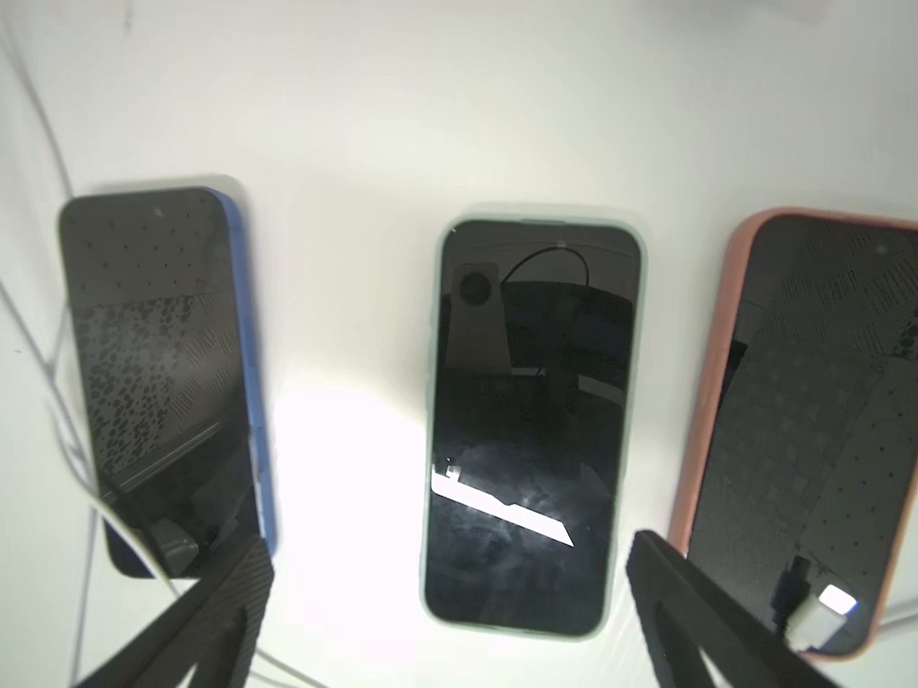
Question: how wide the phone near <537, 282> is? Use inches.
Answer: 2.8in

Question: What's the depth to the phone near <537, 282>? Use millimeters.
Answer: 140mm

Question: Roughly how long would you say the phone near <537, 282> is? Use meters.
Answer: 0.147m

